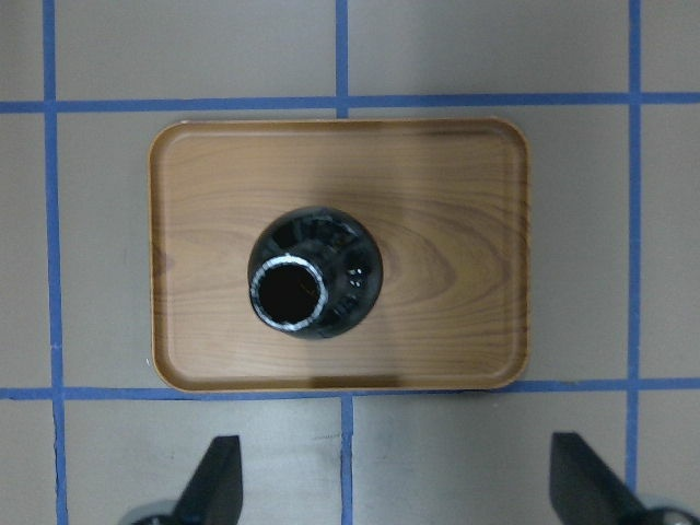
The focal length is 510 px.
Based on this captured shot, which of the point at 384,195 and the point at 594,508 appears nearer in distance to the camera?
the point at 594,508

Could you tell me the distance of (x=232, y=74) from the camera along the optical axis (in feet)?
1.372

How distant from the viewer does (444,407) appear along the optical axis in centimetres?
43.0

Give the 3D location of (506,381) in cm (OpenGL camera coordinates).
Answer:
(12.5, -9.8, -41.6)

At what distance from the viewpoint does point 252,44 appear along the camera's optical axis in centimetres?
41.8

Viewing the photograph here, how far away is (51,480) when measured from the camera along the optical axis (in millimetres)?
430

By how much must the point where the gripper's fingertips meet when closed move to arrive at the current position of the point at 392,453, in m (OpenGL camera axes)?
(0.020, -0.105, -0.270)

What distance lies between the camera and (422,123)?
1.371ft

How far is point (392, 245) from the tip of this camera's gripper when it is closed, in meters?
0.272

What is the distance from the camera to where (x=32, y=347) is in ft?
1.395

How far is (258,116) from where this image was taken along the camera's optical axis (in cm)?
41.9

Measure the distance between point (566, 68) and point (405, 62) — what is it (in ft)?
0.439

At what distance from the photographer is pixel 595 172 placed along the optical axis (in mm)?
423

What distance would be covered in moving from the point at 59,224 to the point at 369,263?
29.3 centimetres

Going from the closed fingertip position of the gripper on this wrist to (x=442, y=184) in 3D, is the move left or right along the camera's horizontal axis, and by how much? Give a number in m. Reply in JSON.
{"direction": "right", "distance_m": 0.061}

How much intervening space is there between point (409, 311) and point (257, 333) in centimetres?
12.9

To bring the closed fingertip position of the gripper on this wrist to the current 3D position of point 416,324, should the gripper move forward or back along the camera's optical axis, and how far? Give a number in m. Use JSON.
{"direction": "forward", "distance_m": 0.264}

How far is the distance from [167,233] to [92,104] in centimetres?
12.4

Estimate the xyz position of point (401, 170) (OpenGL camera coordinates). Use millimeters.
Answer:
(39, 76, -420)

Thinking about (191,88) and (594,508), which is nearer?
(594,508)

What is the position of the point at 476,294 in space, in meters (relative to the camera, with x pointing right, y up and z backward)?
(0.102, -0.028, -0.424)

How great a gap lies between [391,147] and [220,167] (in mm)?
142

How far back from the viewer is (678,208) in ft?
1.393

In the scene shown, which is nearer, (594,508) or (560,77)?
(594,508)

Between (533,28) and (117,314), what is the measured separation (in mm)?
421
